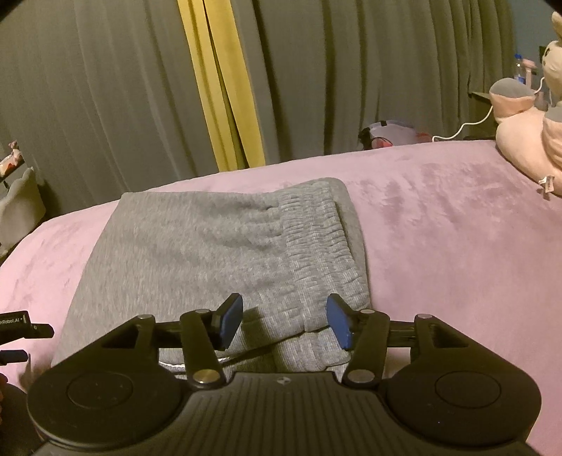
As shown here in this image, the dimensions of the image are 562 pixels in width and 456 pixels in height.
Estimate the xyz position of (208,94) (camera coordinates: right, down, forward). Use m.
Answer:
(-0.339, -0.642, 0.999)

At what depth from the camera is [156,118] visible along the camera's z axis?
1.046 metres

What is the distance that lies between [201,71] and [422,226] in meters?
1.100

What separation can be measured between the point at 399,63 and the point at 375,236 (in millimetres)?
1102

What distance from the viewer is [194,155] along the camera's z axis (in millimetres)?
1179

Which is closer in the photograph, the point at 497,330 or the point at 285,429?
the point at 285,429

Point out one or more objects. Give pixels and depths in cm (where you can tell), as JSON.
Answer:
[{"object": "pink plush toy", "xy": [527, 140]}, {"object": "yellow strip", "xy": [218, 88], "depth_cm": 99.0}, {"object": "pink blanket", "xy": [439, 228], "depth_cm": 28.0}]

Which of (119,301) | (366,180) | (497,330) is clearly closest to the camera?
(497,330)

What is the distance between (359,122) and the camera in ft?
3.693

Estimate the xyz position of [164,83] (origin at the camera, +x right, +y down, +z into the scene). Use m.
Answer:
(-0.553, -0.711, 0.948)

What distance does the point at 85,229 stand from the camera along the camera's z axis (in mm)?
464

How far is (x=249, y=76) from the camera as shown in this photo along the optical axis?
3.106ft

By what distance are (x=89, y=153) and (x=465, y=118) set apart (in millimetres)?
2037

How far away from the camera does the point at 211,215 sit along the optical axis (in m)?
0.282

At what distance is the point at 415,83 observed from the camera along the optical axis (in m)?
0.967

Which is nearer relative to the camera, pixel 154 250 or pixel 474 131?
pixel 154 250

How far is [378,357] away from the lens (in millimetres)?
66

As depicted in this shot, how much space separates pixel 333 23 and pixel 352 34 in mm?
94
